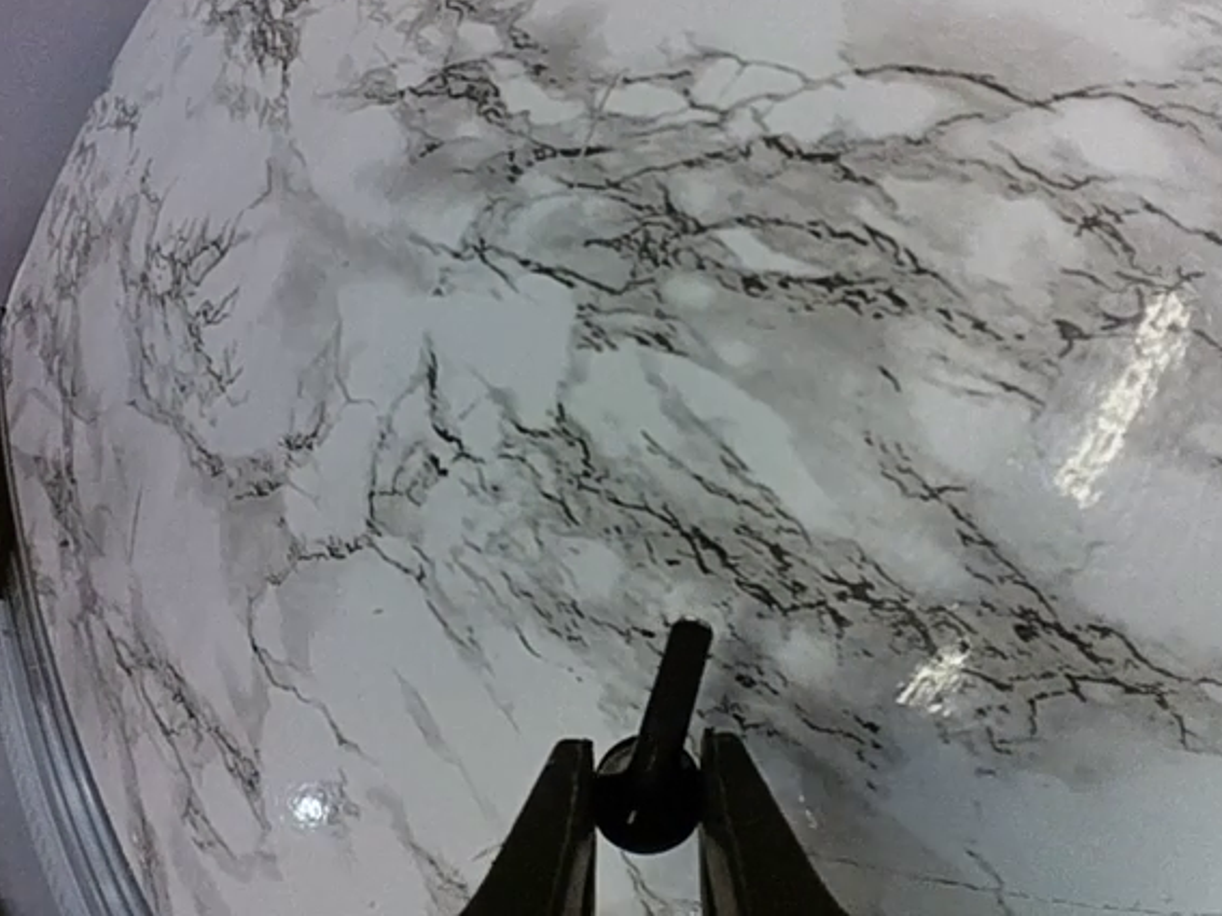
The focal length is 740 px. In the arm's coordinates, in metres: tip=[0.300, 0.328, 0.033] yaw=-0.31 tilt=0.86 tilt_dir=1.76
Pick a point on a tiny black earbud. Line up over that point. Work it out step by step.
Tiny black earbud: pixel (669, 697)
Where the gripper would land: (649, 770)
Gap right in the image: about 0.004 m
Gap up in the image: about 0.011 m
Image right, in the arm's axes = (cos(yaw), sin(yaw)) = (cos(-0.31), sin(-0.31)) = (0.952, -0.305)
Image up, in the arm's axes = (-sin(yaw), cos(yaw)) = (0.305, 0.952)
Move = gap right * image right + gap up * image up = 0.004 * (0.952, -0.305) + 0.011 * (0.305, 0.952) = (0.007, 0.009) m
New position = tip + move = (0.300, 0.328) + (0.007, 0.009) = (0.307, 0.337) m
Length of the move = sqrt(0.007^2 + 0.009^2) = 0.011 m
Lined up already (within 0.02 m)? 0.011 < 0.02, so yes
